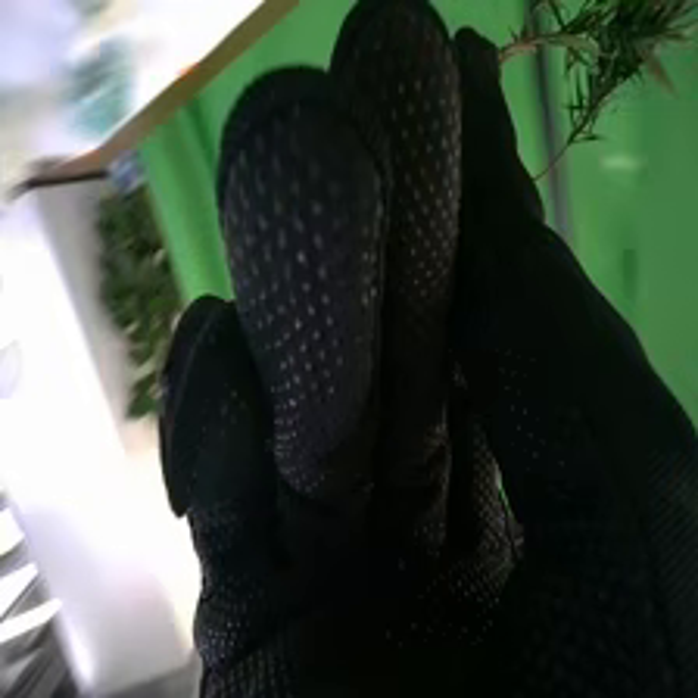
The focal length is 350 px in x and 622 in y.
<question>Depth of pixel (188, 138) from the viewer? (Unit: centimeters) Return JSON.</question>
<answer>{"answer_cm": 130.7}</answer>
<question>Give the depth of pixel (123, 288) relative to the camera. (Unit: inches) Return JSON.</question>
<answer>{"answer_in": 105.2}</answer>
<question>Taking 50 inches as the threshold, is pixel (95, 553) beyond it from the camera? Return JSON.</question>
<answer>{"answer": true}</answer>
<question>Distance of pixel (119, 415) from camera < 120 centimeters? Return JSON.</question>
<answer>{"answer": false}</answer>
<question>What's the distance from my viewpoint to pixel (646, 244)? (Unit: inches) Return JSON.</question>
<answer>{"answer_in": 47.8}</answer>
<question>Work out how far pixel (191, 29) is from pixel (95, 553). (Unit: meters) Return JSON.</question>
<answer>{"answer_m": 3.307}</answer>
